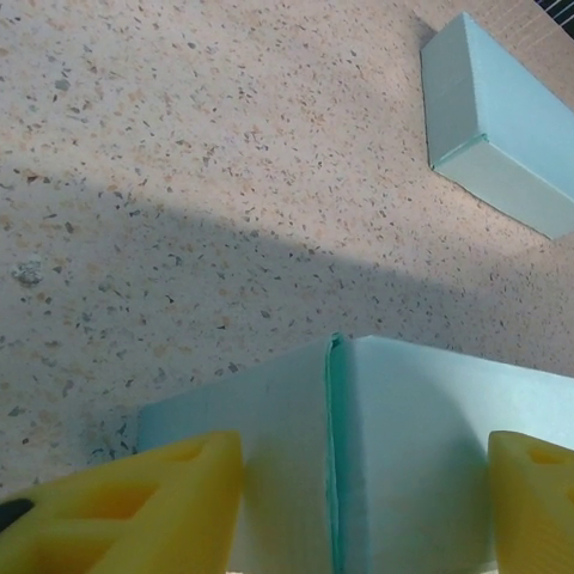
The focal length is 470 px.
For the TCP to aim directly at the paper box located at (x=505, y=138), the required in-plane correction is 88 mm right and 24 mm up.
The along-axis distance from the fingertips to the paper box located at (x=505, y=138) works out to 232 mm.
